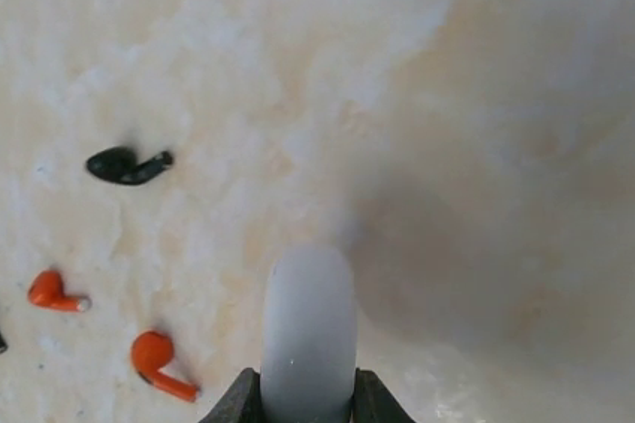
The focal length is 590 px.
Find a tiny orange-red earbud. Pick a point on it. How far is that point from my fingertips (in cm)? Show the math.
Where the fingertips would meet: at (315, 379), depth ≈ 14.9 cm
Tiny orange-red earbud: at (153, 350), depth ≈ 22.2 cm
Ahead = object depth - fingertip depth = 22.2 - 14.9 = 7.3 cm
Right of the fingertips ≈ -6.3 cm
Down from the fingertips ≈ -0.1 cm
Straight-line distance = sqrt(ahead^2 + right^2 + down^2) = sqrt(7.3^2 + (-6.3)^2 + (-0.1)^2) = 9.6 cm
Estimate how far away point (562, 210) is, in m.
0.132
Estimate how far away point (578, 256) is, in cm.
13.2
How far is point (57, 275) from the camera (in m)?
0.259
